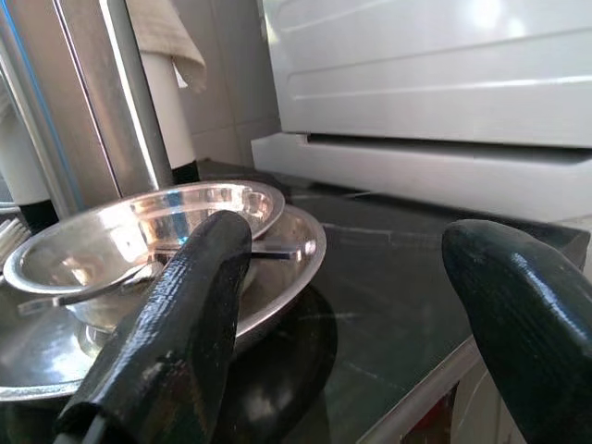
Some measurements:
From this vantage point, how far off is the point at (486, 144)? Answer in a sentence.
The point at (486, 144) is at a depth of 35.0 cm.
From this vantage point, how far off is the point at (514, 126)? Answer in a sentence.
The point at (514, 126) is at a depth of 31.1 cm.
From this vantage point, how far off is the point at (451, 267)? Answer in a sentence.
The point at (451, 267) is at a depth of 9.1 cm.
